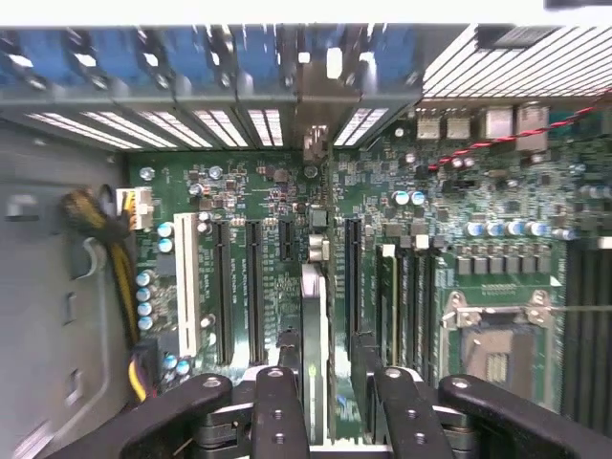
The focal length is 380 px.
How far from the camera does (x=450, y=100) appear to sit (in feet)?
0.654

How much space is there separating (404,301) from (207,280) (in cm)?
12.5

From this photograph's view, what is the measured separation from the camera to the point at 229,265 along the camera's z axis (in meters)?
0.233

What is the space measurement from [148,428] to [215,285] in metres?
0.157

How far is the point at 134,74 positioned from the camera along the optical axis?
11.5 cm

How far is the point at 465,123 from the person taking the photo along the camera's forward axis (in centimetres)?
22.0

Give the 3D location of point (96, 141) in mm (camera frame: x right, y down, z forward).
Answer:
(-105, -47, 188)

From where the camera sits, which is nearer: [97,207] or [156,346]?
[97,207]

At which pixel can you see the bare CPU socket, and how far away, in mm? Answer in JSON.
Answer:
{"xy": [497, 345], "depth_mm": 243}

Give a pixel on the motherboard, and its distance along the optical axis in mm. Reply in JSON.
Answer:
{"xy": [449, 220], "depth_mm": 238}

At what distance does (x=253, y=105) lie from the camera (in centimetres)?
13.1

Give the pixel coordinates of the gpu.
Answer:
(313, 326)

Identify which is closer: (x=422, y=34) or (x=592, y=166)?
(x=422, y=34)

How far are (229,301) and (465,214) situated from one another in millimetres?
158

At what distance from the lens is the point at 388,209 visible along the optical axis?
236 millimetres

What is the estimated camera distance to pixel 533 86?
0.594ft

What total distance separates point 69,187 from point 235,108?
0.100 metres

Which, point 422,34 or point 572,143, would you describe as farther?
point 572,143

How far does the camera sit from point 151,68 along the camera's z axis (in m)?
0.115

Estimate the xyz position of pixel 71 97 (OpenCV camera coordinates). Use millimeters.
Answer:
(-77, -45, 122)
